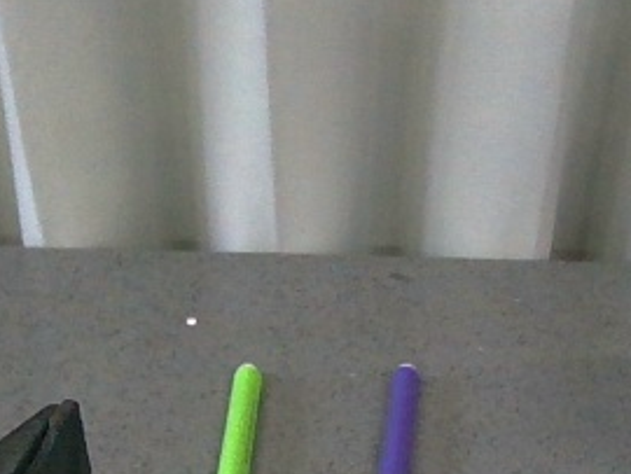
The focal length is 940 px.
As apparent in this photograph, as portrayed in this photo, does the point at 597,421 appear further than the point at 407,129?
No

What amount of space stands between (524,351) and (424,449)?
0.356 feet

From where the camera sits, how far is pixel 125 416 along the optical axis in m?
0.504

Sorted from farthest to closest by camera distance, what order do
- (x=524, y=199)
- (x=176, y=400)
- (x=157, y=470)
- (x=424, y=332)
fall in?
(x=524, y=199), (x=424, y=332), (x=176, y=400), (x=157, y=470)

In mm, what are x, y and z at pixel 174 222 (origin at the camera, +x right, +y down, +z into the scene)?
(-102, -10, 686)

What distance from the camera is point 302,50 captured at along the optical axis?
1.853 ft

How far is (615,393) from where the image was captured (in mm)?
519

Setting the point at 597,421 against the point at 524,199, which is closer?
the point at 597,421

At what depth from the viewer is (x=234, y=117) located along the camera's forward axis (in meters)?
0.601

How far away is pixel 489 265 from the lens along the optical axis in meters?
0.642

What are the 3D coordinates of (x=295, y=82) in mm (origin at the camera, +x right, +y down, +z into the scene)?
(-11, -95, 576)

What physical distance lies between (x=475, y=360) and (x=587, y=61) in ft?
0.676

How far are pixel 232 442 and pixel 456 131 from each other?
26.0 cm

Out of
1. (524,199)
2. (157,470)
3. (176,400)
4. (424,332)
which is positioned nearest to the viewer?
(157,470)

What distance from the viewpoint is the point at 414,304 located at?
0.597 metres

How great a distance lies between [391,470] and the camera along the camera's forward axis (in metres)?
0.459

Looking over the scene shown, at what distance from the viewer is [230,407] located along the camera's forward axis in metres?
0.509

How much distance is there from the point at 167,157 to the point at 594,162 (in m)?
0.300

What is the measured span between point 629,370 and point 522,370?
0.064 meters

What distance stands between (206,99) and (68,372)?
0.642 ft

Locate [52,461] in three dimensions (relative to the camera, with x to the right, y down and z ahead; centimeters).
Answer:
(-2.6, 2.2, 9.2)

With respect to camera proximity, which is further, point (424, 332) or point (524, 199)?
point (524, 199)

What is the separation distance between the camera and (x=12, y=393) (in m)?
0.519
